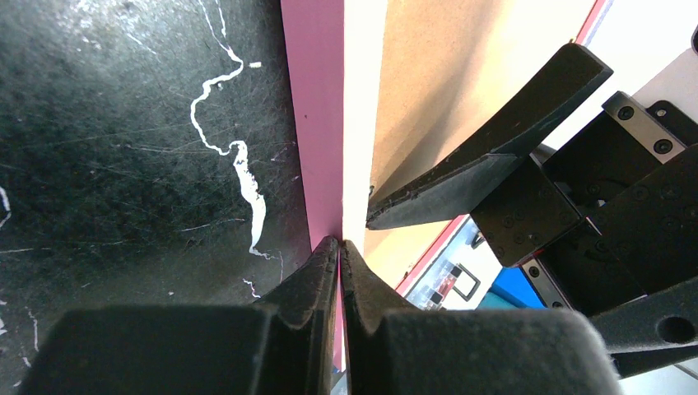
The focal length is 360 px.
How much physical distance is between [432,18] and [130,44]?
9.8 centimetres

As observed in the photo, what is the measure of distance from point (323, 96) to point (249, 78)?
0.063 feet

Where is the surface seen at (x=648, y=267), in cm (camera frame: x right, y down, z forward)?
(12.1, 2.6, 13.9)

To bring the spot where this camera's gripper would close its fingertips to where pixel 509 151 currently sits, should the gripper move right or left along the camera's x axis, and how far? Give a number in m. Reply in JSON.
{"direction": "right", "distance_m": 0.080}

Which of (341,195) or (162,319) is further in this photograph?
(341,195)

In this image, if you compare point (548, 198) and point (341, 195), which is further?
point (548, 198)

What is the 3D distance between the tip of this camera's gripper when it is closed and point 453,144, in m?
0.117

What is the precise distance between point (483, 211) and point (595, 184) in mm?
55

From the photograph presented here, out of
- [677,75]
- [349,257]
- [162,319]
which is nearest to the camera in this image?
[162,319]

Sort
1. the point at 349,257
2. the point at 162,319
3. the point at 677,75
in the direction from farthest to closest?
the point at 677,75, the point at 349,257, the point at 162,319

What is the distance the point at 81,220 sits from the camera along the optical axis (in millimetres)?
74

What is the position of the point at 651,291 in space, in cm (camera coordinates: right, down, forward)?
(12.2, 3.6, 13.8)

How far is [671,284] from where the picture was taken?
133 mm

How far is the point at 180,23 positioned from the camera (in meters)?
0.068

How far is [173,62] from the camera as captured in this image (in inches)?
2.80

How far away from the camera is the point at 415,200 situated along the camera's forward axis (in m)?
0.168

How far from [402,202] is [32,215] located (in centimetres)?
13.2

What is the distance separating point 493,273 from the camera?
2.603 meters

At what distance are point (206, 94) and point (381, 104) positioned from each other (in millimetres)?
68

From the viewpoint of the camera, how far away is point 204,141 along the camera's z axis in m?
0.088

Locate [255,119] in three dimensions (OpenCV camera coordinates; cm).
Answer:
(-2.4, -2.2, 9.8)

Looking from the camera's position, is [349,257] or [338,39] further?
[349,257]

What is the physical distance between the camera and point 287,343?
0.042 m

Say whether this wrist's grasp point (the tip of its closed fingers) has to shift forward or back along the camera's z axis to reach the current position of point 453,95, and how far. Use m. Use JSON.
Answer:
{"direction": "forward", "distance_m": 0.028}

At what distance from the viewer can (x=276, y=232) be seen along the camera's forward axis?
0.454 feet

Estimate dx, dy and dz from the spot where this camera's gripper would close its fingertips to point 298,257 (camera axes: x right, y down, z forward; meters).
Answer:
(-0.018, 0.008, 0.017)
